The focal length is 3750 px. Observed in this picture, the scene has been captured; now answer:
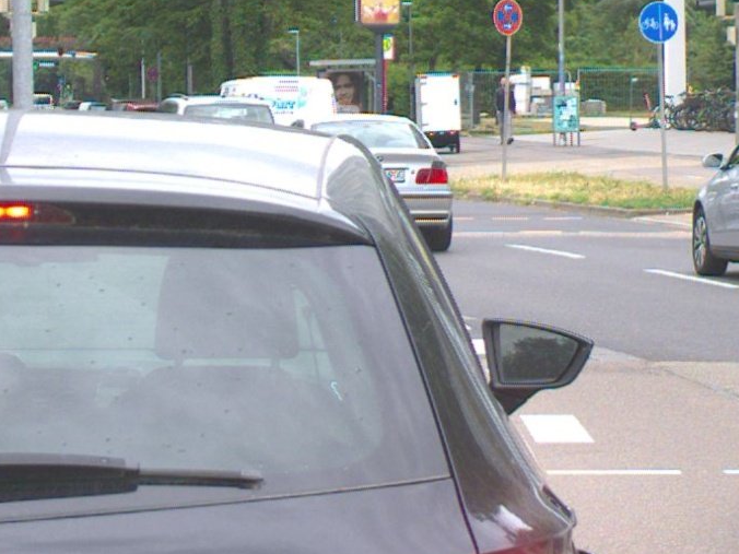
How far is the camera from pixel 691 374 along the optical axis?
20223 mm

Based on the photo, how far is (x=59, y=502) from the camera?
4133 millimetres

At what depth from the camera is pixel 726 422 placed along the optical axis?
17383 mm

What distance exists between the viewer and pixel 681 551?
12305mm

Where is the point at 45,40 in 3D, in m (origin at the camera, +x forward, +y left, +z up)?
(41.91, 3.64, 2.63)

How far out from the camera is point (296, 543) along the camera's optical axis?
13.6ft

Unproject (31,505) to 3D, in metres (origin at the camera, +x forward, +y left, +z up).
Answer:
(4.07, 0.37, -0.25)

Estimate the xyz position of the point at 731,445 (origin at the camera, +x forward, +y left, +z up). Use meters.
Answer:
(16.21, -1.56, -0.72)

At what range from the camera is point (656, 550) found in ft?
40.4

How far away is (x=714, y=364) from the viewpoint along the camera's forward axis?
2117 centimetres

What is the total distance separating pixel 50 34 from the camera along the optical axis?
46.2m

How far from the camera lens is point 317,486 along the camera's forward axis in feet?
14.1
